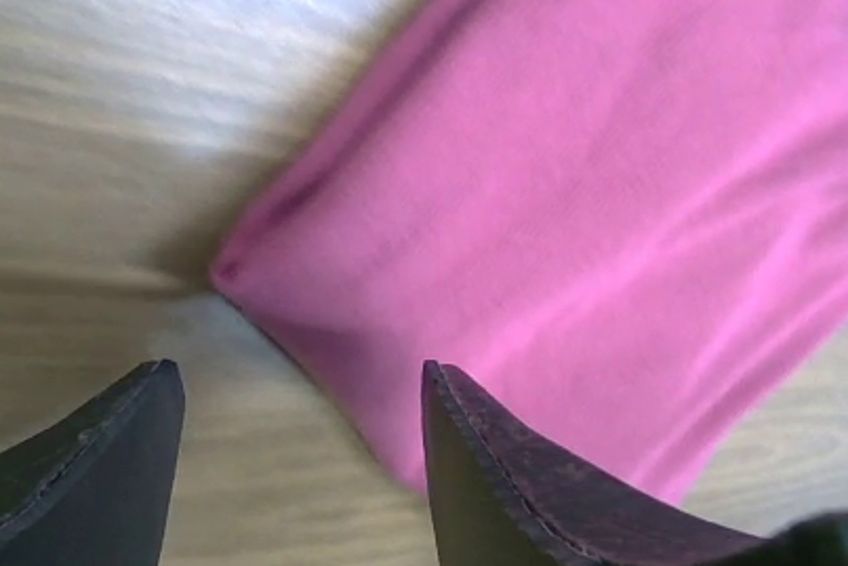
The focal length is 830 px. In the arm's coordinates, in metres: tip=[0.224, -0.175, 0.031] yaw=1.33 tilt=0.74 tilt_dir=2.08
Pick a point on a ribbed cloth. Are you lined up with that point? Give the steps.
Ribbed cloth: pixel (678, 114)
Where the gripper would land if lowered vertically: (240, 332)
Error right in the image ≈ 0.107 m
Error up in the image ≈ 0.034 m
Image right, in the arm's axes = (cos(yaw), sin(yaw)) = (cos(1.33), sin(1.33)) = (0.238, 0.971)
Image up, in the arm's axes = (-sin(yaw), cos(yaw)) = (-0.971, 0.238)
Move = error right × image right + error up × image up = 0.107 × (0.238, 0.971) + 0.034 × (-0.971, 0.238) = (-0.008, 0.112) m
New position = tip + move = (0.224, -0.175) + (-0.008, 0.112) = (0.216, -0.063) m
Distance to move = √((-0.008)² + 0.112²) = 0.112 m
Lined up (within 0.02 m)? 0.112 ≥ 0.02, so no
